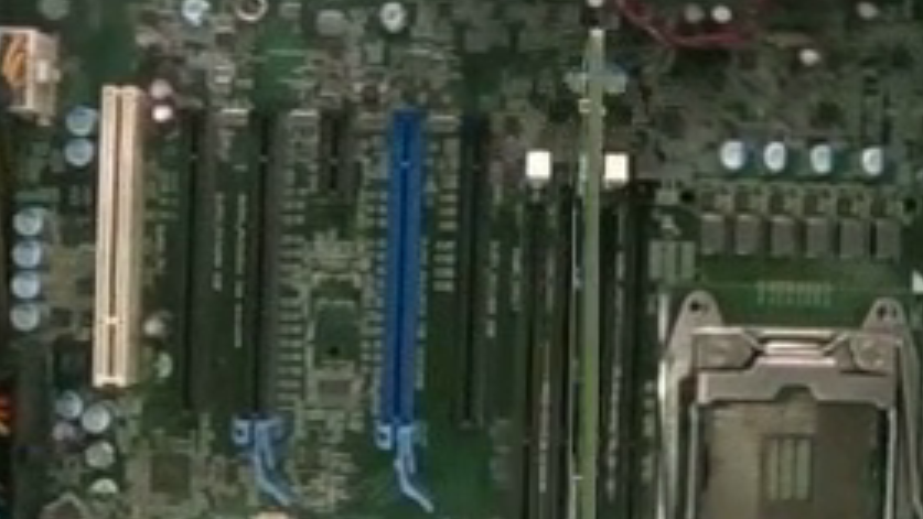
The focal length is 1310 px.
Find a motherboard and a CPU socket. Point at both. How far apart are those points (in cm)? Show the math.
Motherboard: at (524, 342), depth ≈ 38.3 cm
CPU socket: at (789, 471), depth ≈ 38.6 cm
Gap across the image ≈ 8.7 cm
Depth gap = 38.6 - 38.3 = 0.3 cm
Straight-line distance = √(gap across the image² + depth gap²) = √(8.7² + 0.3²) = 8.7 cm
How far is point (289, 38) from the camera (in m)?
0.386
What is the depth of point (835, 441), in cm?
38.5
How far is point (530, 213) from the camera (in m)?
0.385
